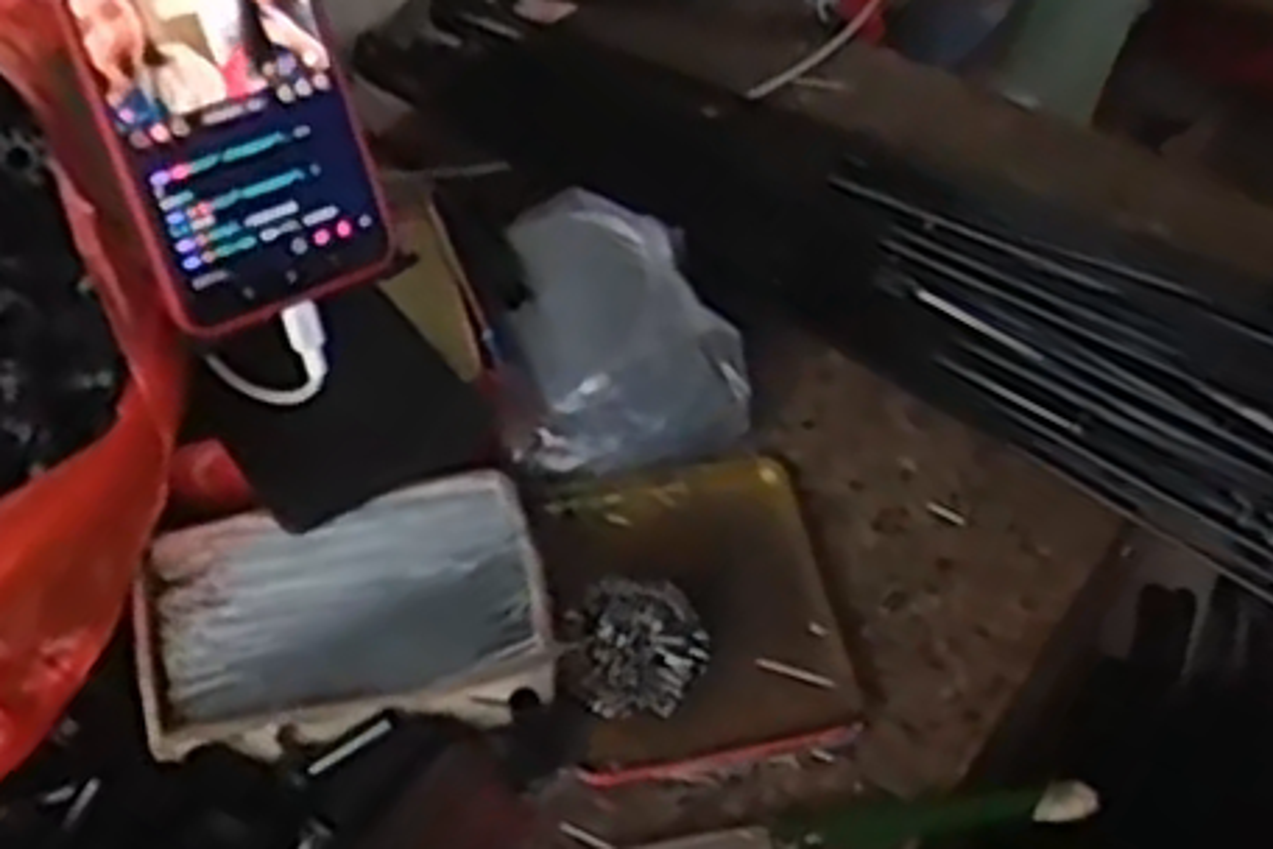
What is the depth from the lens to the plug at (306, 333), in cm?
51.6
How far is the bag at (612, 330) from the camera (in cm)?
60.8
